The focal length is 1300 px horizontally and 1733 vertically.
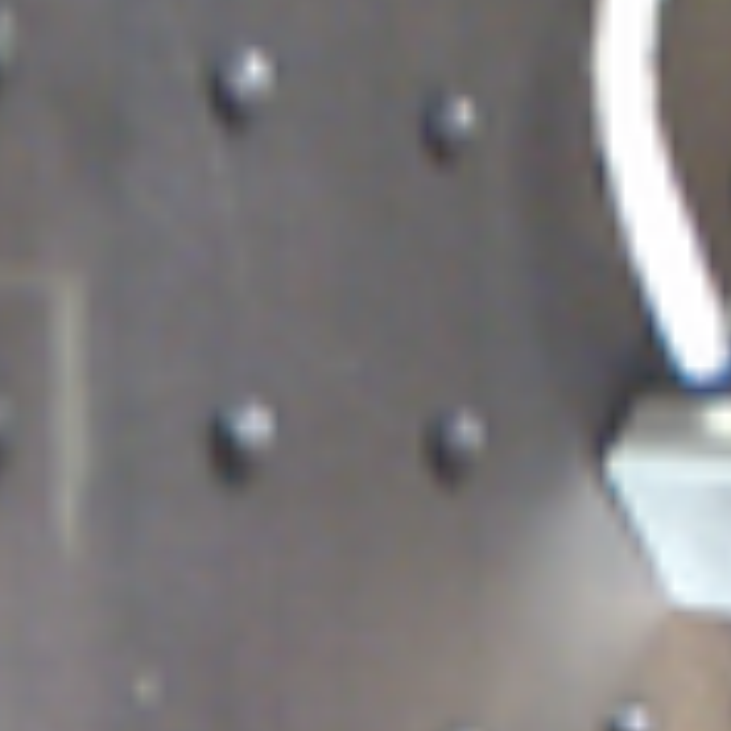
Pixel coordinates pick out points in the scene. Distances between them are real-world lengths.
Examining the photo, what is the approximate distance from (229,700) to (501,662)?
0.032m

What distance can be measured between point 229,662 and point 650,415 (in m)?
0.051

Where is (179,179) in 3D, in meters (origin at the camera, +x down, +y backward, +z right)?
(-0.013, -0.117, -0.017)

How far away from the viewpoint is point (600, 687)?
0.143 m

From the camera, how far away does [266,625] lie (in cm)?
12.0

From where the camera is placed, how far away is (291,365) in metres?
0.123

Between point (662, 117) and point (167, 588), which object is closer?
point (167, 588)

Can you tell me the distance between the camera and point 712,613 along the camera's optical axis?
15.4 centimetres

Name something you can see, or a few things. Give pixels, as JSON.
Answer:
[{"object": "cable", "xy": [625, 30]}]

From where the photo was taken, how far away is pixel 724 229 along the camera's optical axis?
0.523 ft

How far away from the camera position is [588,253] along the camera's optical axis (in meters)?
0.145

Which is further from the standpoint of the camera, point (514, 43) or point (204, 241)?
point (514, 43)

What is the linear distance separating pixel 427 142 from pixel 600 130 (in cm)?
2.4

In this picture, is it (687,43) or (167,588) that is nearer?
(167,588)

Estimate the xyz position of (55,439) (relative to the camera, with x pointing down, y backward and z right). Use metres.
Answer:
(0.005, -0.109, -0.026)

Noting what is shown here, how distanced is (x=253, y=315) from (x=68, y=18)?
0.027 metres

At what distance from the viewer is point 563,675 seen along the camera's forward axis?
14.0 centimetres

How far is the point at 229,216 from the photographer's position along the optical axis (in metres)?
0.120
